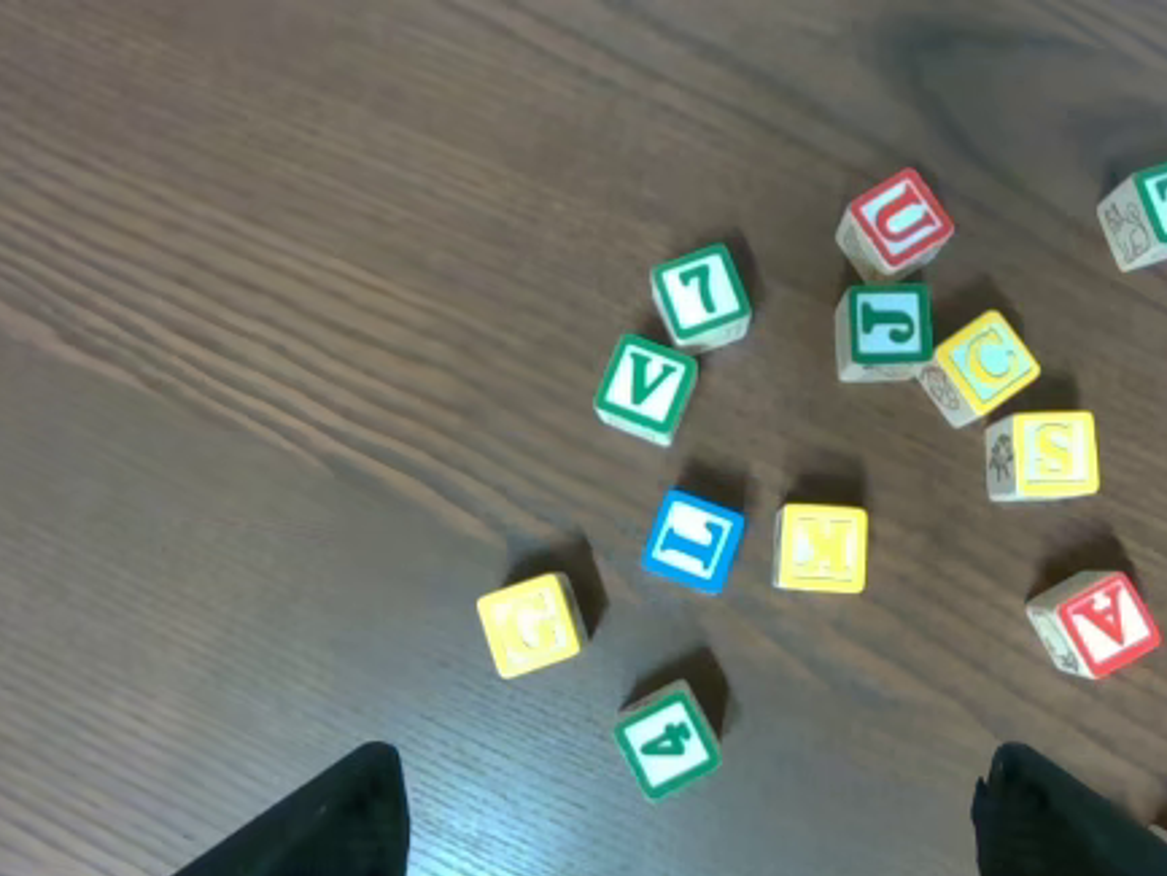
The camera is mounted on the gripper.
Operator: Suppose the frame were flipped horizontally; would the pale yellow cube near x=1041, y=443 then be leftward of the pale-yellow-topped cube near x=532, y=621?
Robot: yes
Operator: With y measured upward from the image's bottom edge, is the y of the pale-yellow-topped cube near x=532, y=621 greater than the y of the pale yellow cube near x=1041, y=443?
Robot: no
Operator: Scanning sideways across the image, starting from which edge, right or left, would the pale yellow cube near x=1041, y=443 turn up later?
Robot: left
